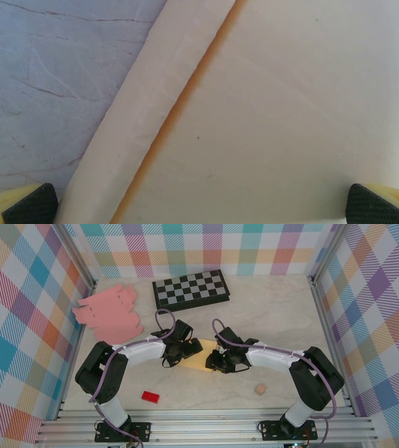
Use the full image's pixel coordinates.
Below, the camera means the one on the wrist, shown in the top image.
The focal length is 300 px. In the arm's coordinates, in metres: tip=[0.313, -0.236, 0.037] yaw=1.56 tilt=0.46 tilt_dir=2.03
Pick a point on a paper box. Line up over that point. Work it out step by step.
Paper box: at (285, 110)
Going straight down, the gripper lands at: (200, 199)
Gap right in the picture ≈ 0.023 m
Gap up in the picture ≈ 0.029 m
Picture right, in the arm's axes = (cos(yaw), sin(yaw)) = (cos(1.56), sin(1.56)) = (0.011, 1.000)
Picture up, in the arm's axes = (-sin(yaw), cos(yaw)) = (-1.000, 0.011)
Move = gap right · picture right + gap up · picture up = 0.023 · (0.011, 1.000) + 0.029 · (-1.000, 0.011) = (-0.029, 0.023) m
Goal = tip + move = (0.313, -0.236) + (-0.029, 0.023) = (0.284, -0.213) m
Length of the move = √((-0.029)² + 0.023²) = 0.037 m
Lined up before moving (within 0.02 m)? 0.037 ≥ 0.02, so no
